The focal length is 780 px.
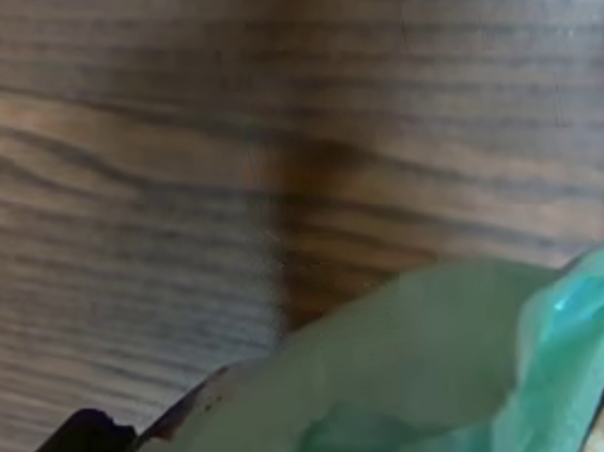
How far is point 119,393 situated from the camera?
16.7 centimetres

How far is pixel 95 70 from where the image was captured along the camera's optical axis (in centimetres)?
14.2

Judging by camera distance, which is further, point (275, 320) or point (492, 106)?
point (275, 320)

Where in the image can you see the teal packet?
(441, 393)

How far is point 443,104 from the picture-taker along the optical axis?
13.7cm

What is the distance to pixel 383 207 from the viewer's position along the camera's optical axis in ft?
0.476

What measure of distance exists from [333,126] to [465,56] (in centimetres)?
2.6

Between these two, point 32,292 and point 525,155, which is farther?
point 32,292

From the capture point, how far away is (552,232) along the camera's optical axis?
0.143 meters

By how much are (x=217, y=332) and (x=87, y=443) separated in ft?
0.247

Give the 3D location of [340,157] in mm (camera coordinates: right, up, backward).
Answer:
(7, 13, -143)

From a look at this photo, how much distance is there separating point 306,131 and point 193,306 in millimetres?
43

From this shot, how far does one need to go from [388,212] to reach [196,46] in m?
0.046

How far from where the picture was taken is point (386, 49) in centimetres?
13.5

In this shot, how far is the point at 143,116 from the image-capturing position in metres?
0.145

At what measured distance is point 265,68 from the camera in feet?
0.454

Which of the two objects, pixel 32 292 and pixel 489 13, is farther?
pixel 32 292

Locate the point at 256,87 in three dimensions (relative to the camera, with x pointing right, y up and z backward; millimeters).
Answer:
(-8, 25, -140)
